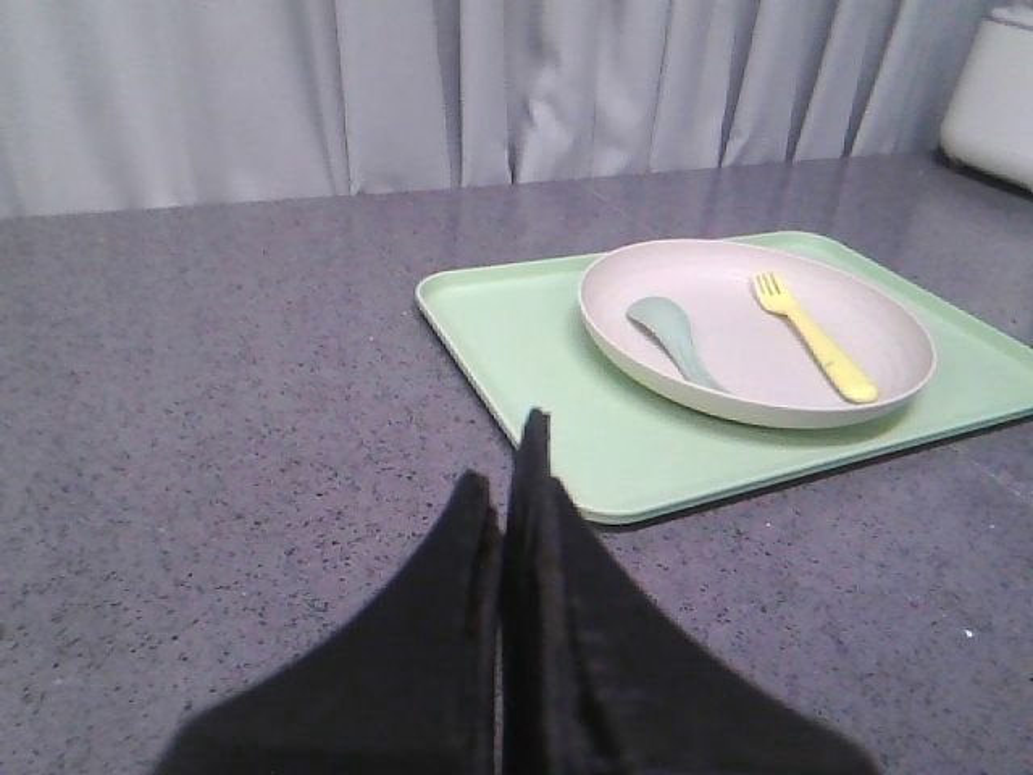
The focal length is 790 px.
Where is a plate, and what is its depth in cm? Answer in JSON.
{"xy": [751, 347], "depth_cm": 52.9}
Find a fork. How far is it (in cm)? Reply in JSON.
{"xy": [777, 299], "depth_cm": 58.1}
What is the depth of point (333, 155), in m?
0.71
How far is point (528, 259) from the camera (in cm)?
64.1
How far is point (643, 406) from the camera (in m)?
0.47
